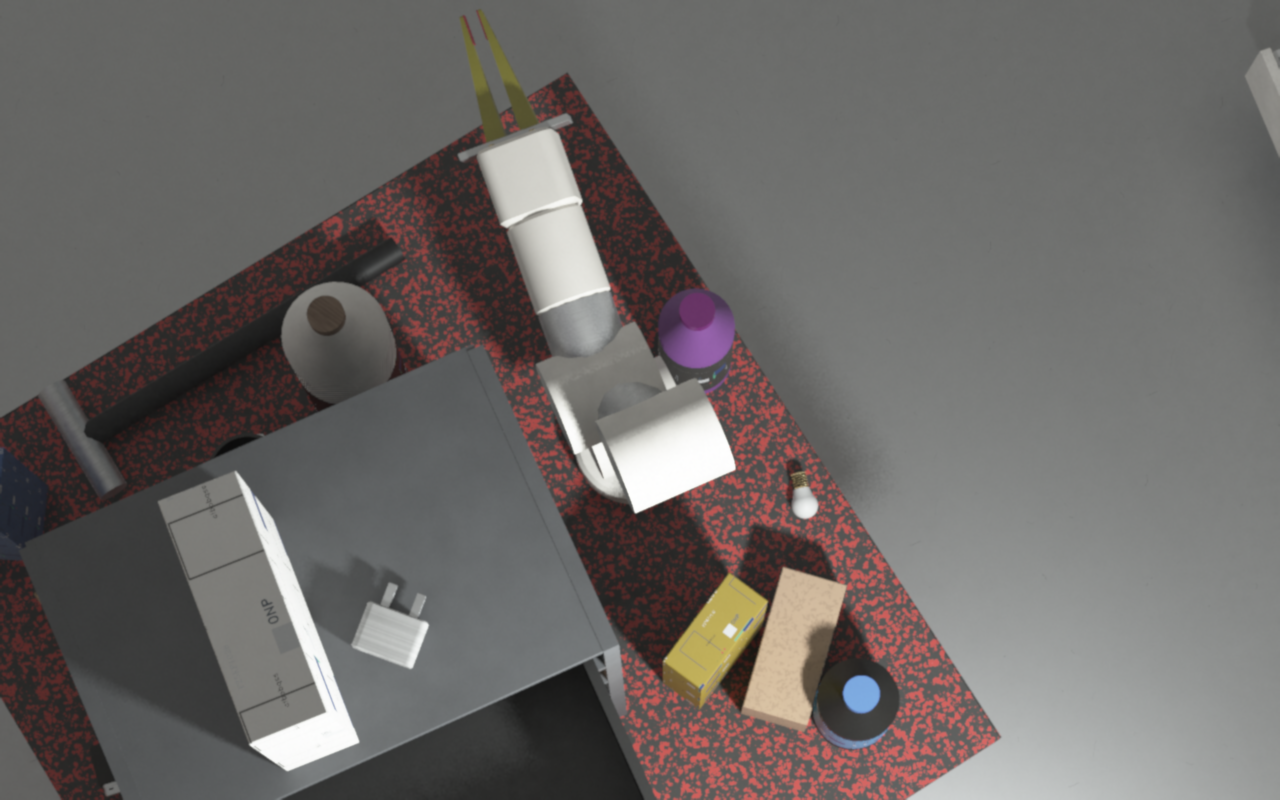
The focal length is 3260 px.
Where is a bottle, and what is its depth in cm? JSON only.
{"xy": [855, 704], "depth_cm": 270.8}
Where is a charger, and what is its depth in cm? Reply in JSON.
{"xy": [391, 630], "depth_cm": 232.6}
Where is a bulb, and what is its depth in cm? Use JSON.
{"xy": [803, 497], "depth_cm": 286.5}
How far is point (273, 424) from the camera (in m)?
2.903
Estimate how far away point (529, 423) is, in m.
2.902
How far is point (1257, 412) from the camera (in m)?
3.679
